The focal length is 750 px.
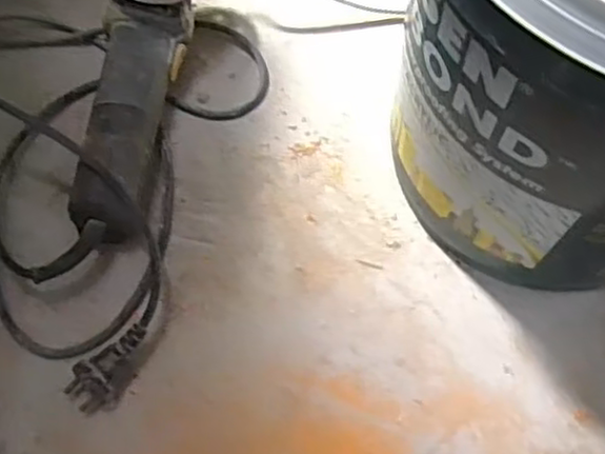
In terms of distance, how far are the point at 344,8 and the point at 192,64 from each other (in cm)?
15.5

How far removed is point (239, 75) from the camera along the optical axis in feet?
2.231

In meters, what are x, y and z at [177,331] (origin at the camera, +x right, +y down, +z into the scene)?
(-0.096, 0.080, 0.579)

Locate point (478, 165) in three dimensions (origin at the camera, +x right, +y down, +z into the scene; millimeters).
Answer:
(112, -39, 479)

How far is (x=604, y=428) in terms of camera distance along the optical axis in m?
0.559

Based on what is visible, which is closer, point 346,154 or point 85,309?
point 85,309

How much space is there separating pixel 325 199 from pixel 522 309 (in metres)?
0.180

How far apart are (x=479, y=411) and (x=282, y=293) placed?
172 millimetres

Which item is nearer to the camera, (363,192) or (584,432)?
(584,432)

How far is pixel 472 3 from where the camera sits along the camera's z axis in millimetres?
357

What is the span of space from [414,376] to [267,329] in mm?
117

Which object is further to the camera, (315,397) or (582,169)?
(315,397)

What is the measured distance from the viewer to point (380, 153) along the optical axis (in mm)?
652

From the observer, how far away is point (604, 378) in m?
0.570

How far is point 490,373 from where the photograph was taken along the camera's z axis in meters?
0.570

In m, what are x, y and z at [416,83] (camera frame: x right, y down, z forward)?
(0.075, -0.094, 0.495)

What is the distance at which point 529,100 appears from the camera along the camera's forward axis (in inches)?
15.51

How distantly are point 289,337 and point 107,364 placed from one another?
0.137 metres

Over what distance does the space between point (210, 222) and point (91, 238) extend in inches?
3.84

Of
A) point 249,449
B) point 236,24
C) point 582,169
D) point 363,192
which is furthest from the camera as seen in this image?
point 236,24

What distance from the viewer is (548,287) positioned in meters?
0.592

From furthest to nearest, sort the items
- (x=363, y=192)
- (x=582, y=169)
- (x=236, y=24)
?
(x=236, y=24) → (x=363, y=192) → (x=582, y=169)

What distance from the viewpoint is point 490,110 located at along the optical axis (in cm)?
42.6
